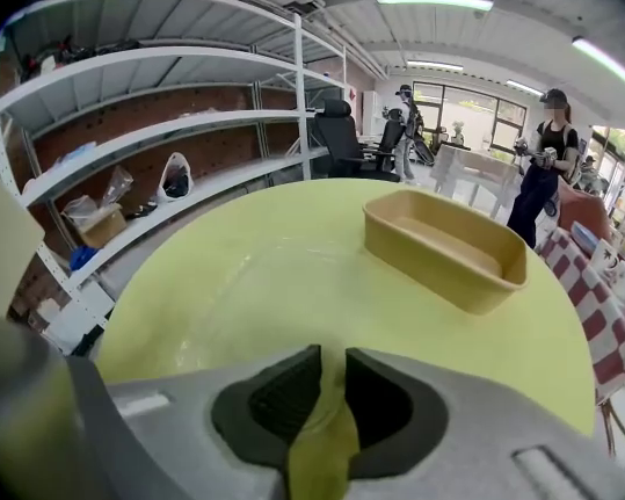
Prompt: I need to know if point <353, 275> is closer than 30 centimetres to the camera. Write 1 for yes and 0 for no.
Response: 1

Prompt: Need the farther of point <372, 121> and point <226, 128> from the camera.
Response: Point <372, 121>

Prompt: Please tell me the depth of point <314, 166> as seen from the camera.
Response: 269 centimetres

